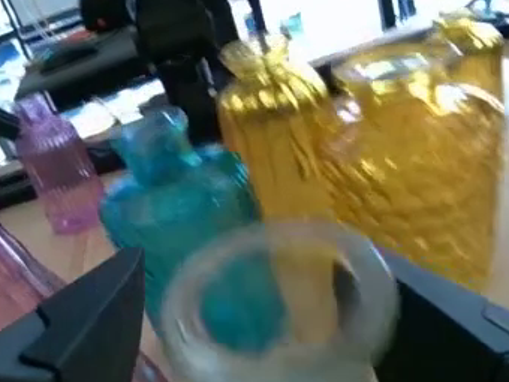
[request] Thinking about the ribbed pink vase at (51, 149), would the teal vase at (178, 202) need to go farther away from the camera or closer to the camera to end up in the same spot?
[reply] farther
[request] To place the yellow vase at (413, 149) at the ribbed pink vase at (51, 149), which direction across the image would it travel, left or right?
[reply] left
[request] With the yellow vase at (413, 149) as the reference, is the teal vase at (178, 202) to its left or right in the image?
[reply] left
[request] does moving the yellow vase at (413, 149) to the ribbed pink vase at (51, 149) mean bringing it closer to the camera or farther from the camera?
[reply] farther
